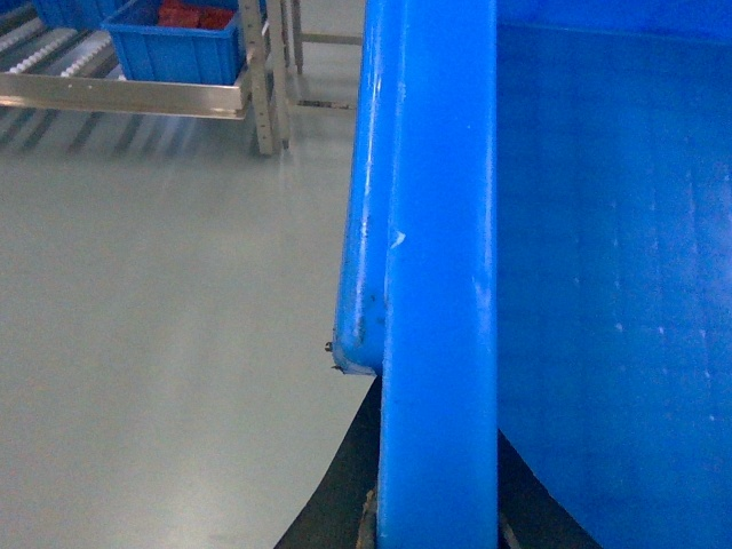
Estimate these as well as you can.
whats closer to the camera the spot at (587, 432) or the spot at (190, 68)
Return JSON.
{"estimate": "spot at (587, 432)"}

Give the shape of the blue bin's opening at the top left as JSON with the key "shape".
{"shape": "rectangular"}

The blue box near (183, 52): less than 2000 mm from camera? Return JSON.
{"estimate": true}

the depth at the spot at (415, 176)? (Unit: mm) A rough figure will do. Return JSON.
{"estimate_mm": 69}

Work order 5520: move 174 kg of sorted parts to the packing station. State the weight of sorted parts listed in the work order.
The work order lists 174 kg of sorted parts.

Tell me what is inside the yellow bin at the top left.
The bin is blue; something red is inside.

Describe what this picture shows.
A large blue plastic surface with a thick rim fills the right side of a close-up view, with a grey floor, a metal frame and a blue bin holding something red behind it.

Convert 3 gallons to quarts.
12 quarts

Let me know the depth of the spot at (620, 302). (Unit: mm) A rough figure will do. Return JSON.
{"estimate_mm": 228}

